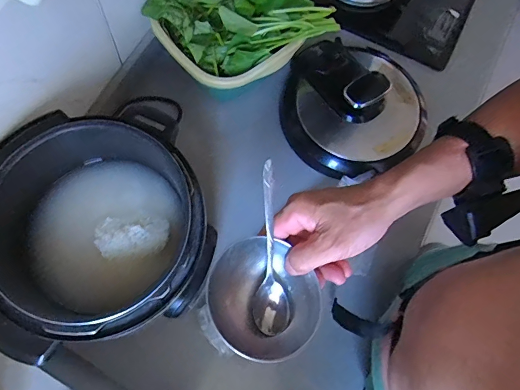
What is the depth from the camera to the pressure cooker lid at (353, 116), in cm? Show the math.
Opposite edges: (279, 110), (427, 110)
True size parallel to the image plane: about 26.4 cm
Size in the image = 427 - 279 = 148 px
Focal length: about 390 px
Depth = focal length * true size / size in the image = 390 * 26.4 / 148 = 69.6 cm
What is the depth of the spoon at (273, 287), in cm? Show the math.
Opposite edges: (263, 166), (281, 332)
True size parallel to the image plane: about 16.3 cm
Size in the image = sqrt((281 - 263)^2 + (332 - 166)^2) = 167 px
Depth = focal length * true size / size in the image = 390 * 16.3 / 167 = 38.1 cm
